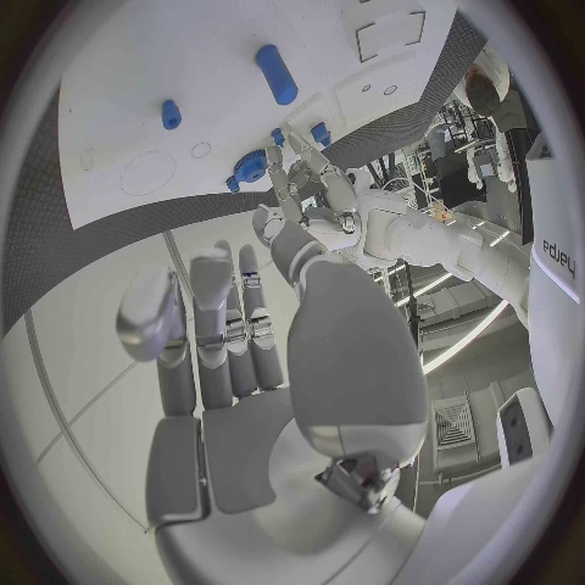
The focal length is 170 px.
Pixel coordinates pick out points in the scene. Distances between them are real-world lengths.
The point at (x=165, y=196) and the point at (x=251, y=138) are 13.4cm apart.
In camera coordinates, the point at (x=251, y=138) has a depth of 17.2cm.
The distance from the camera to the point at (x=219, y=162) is 18.6cm.
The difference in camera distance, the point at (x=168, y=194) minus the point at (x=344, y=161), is -25.4cm.
